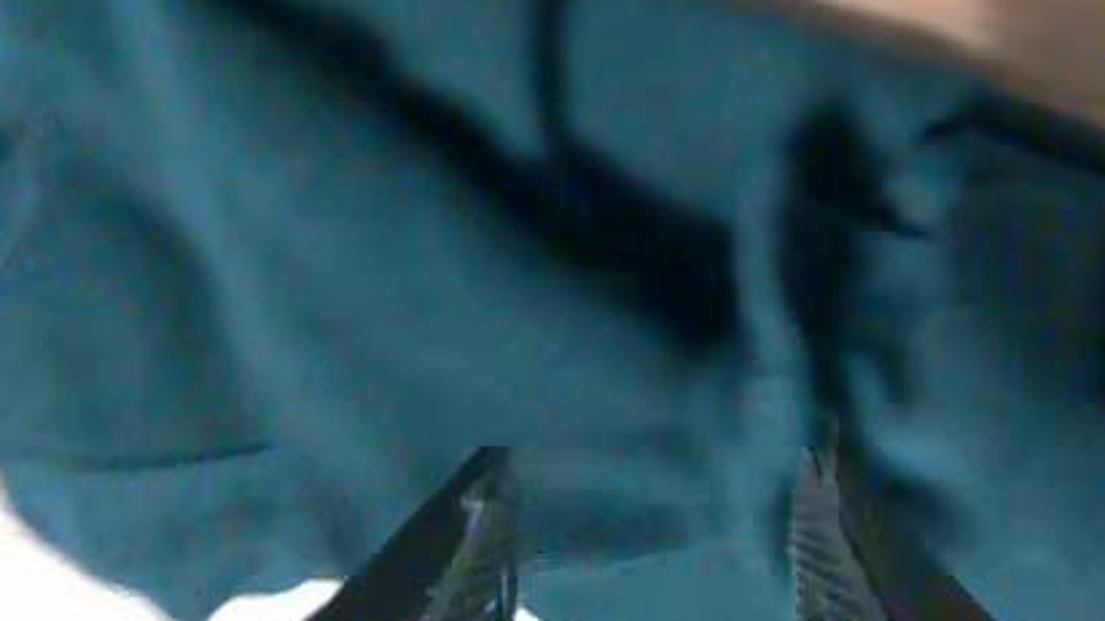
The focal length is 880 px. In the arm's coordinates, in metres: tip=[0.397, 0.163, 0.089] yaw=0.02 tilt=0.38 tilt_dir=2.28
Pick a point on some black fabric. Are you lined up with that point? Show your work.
Black fabric: pixel (418, 194)
Spot straight below the gripper: (773, 293)
Gap right in the image ≈ -0.063 m
Gap up in the image ≈ 0.024 m
Image right, in the arm's axes = (cos(yaw), sin(yaw)) = (cos(0.02), sin(0.02)) = (1.000, 0.020)
Image up, in the arm's axes = (-sin(yaw), cos(yaw)) = (-0.020, 1.000)
Move = gap right × image right + gap up × image up = -0.063 × (1.000, 0.020) + 0.024 × (-0.020, 1.000) = (-0.063, 0.023) m
New position = tip + move = (0.397, 0.163) + (-0.063, 0.023) = (0.334, 0.186) m
Length of the move = √((-0.063)² + 0.023²) = 0.067 m
Lined up (within 0.02 m)? 0.067 ≥ 0.02, so no
